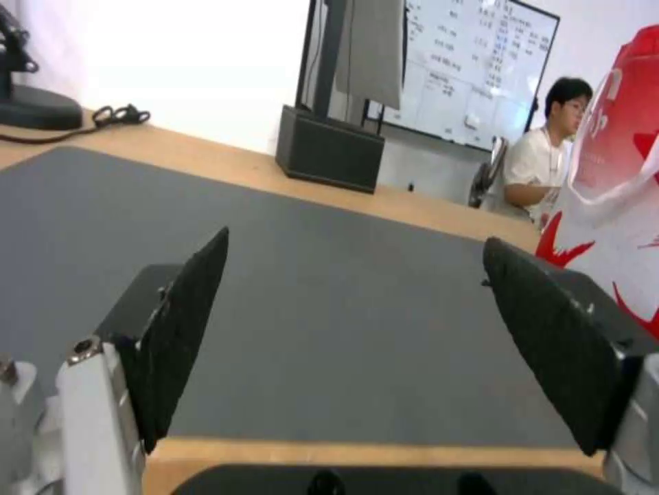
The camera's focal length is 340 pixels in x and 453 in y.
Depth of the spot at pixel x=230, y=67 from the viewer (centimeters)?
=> 73.8 cm
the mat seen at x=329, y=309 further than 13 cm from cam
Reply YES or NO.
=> YES
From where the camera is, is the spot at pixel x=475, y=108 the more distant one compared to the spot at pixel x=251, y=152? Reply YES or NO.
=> YES
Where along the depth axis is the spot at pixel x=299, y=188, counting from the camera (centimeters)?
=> 62.0 cm
